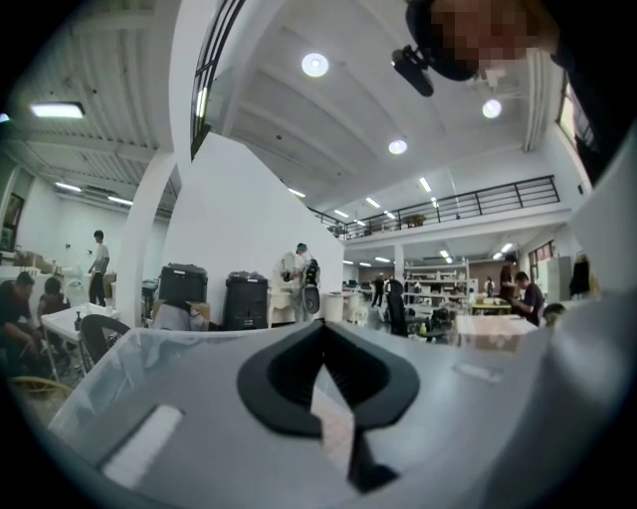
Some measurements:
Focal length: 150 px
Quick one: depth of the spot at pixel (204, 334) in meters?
approximately 0.32 meters
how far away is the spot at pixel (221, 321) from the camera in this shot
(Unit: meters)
approximately 2.04 meters
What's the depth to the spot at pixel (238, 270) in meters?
approximately 2.38 meters
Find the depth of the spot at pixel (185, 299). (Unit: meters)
approximately 1.33 meters
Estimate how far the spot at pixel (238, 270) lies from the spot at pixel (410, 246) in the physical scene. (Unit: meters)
approximately 5.29 meters
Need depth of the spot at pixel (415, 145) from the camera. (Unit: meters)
approximately 4.60 meters
